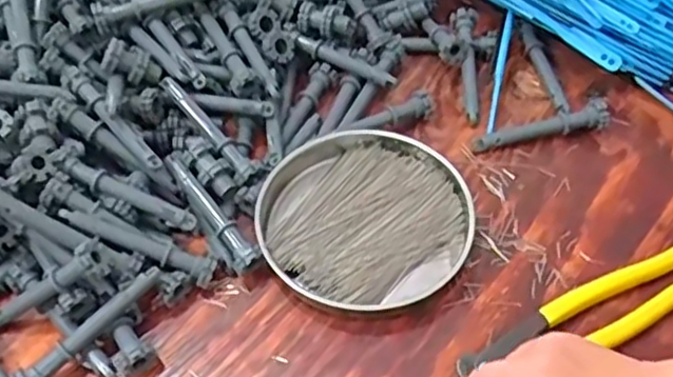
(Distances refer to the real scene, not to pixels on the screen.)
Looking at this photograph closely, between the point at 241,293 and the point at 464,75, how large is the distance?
23.2 cm

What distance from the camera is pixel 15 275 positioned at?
16.69 inches

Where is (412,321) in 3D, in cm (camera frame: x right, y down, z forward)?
(4.5, 7.9, 41.4)

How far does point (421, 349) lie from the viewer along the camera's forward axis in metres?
0.40

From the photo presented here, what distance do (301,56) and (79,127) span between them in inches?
6.76

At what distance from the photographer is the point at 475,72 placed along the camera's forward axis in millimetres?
520

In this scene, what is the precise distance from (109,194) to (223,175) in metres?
0.07

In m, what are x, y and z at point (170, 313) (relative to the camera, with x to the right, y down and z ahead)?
(-0.100, 0.075, 0.424)

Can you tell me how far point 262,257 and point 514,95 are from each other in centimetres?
23.2

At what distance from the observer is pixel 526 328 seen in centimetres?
40.0

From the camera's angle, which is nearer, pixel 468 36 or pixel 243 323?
pixel 243 323

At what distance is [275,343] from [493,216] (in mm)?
162

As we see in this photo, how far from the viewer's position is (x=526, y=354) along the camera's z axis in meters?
0.33

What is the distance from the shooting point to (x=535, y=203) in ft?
1.51

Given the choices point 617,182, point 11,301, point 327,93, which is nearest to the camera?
point 11,301

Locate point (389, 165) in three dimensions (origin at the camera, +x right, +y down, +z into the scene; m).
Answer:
(0.036, -0.015, 0.471)

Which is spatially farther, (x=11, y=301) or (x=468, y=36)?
(x=468, y=36)

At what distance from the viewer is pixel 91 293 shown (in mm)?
407

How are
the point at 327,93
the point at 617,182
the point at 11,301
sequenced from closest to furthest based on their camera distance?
the point at 11,301, the point at 617,182, the point at 327,93

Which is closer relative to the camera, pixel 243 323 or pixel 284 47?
pixel 243 323

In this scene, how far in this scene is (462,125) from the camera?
50.4 centimetres

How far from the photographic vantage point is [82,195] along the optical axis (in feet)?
1.40

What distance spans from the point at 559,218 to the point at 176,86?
0.27 meters
